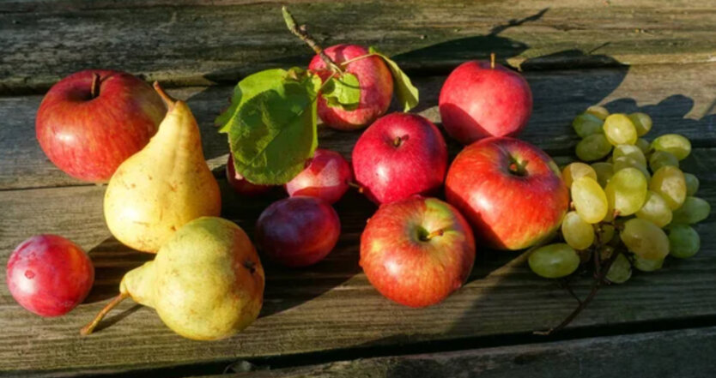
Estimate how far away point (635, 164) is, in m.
0.37
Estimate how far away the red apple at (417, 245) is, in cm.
30.8
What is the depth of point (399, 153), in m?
0.36
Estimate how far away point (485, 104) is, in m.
0.40
